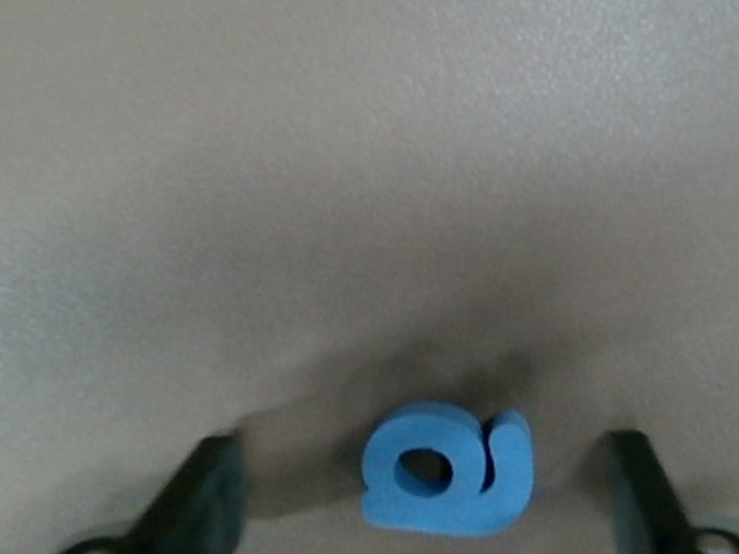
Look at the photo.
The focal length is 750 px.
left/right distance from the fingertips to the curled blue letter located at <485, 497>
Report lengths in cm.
right: 1.2

